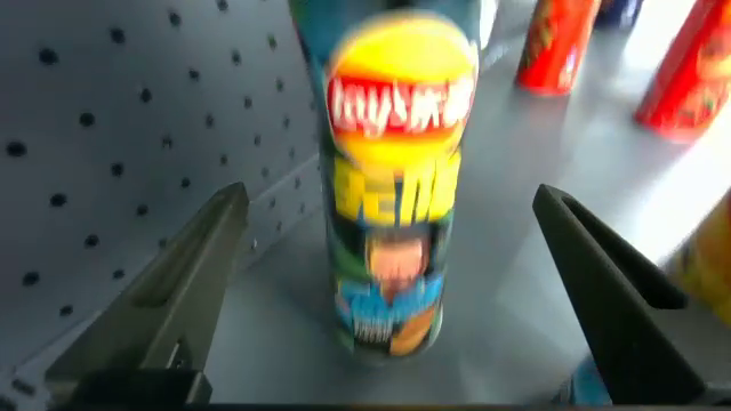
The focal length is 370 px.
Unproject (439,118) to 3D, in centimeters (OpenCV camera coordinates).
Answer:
(2.3, -2.8, 11.1)

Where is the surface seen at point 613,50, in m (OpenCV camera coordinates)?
(0.371, -0.238, 0.544)

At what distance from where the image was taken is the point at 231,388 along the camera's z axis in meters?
0.218

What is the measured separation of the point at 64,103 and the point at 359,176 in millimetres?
133

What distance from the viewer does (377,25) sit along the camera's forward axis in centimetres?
9.3

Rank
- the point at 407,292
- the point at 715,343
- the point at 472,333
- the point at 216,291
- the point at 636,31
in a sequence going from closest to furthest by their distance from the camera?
the point at 715,343 → the point at 216,291 → the point at 407,292 → the point at 472,333 → the point at 636,31

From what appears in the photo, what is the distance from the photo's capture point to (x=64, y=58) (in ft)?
0.500

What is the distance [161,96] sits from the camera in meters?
0.187

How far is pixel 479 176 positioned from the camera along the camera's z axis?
35.3 cm

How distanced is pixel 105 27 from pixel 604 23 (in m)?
0.688

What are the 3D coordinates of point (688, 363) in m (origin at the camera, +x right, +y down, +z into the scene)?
(0.058, 0.027, 0.066)

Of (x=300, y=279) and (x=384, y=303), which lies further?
(x=300, y=279)

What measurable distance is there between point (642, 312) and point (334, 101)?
0.093m

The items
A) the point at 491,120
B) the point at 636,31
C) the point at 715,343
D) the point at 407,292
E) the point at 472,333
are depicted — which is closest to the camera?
the point at 715,343

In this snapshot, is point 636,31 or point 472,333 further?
point 636,31

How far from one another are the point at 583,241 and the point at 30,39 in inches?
8.07

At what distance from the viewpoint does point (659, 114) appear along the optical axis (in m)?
0.363

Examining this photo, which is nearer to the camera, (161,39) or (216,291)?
(216,291)

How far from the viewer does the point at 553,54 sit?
39.8 cm

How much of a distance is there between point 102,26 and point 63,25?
0.014 metres

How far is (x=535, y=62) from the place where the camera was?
1.354 feet

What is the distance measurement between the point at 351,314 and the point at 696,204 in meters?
0.313

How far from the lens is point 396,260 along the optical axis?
0.499ft
